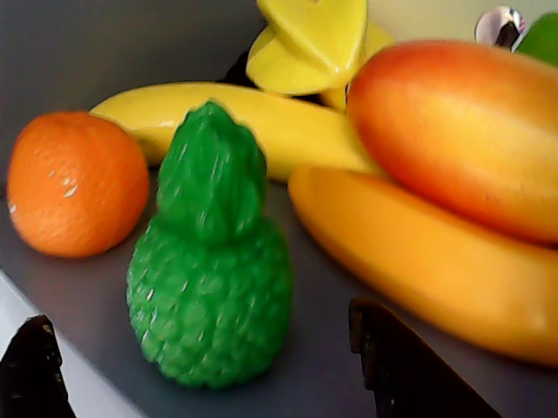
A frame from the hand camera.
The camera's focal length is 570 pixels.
* **z offset the spot at (91, 144) from the green pineapple located at (210, 279):** 5.9 centimetres.
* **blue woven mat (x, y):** Not visible.
* **the spot at (85, 255) distance from viewpoint:** 18.8 centimetres.
